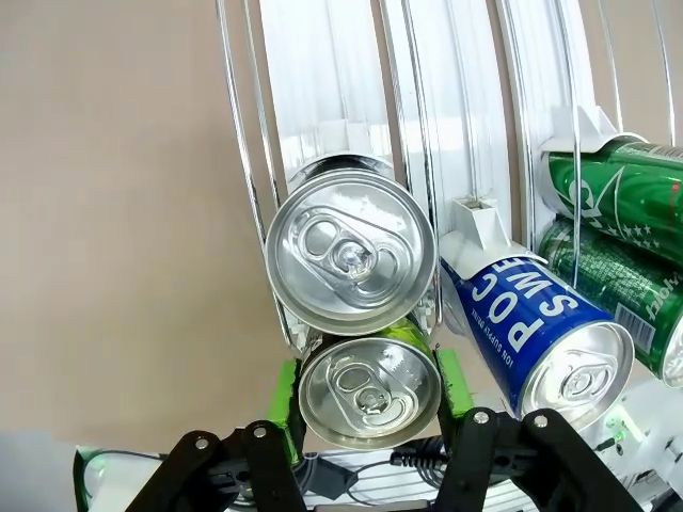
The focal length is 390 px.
The estimated width of the lid near x=352, y=251 is 5.0 centimetres.
Measured from the camera, the blue can is 10.9 centimetres away.
